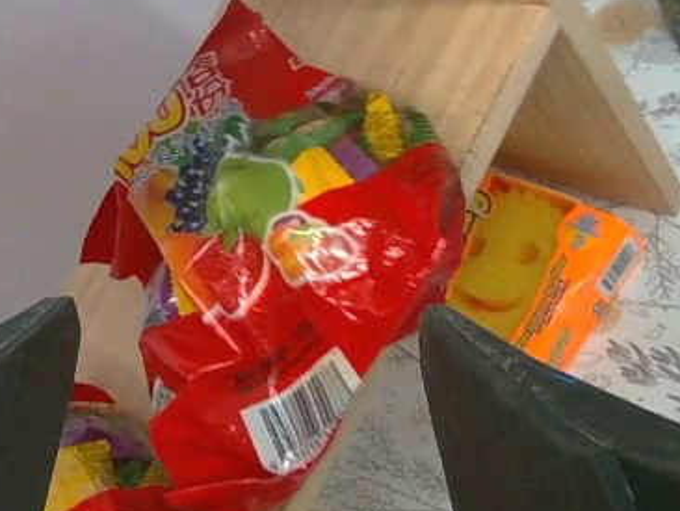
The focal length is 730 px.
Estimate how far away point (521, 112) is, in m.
0.382
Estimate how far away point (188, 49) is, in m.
0.592
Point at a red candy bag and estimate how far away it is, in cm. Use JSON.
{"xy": [287, 205], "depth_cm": 23.5}
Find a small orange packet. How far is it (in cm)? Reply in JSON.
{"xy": [550, 259], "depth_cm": 41.9}
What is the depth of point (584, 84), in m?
0.320
